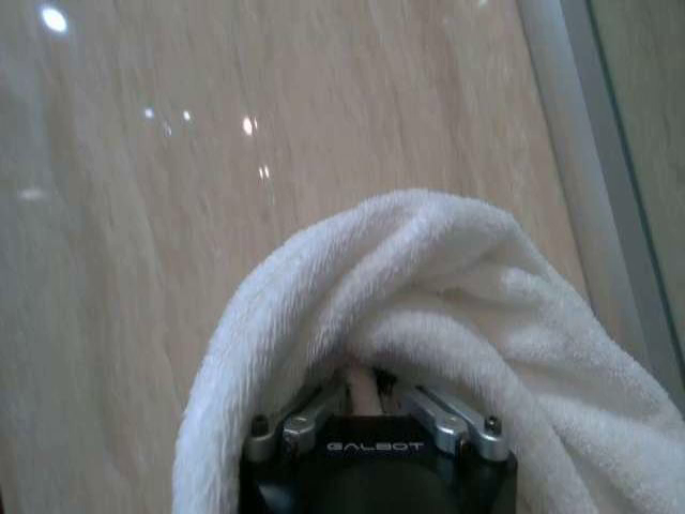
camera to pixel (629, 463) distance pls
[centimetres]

about 15cm

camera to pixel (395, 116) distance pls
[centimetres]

about 25cm

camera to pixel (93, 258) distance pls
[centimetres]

about 23cm

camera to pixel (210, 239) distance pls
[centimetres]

about 23cm

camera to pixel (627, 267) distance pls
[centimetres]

about 23cm

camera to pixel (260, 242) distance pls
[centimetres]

about 23cm

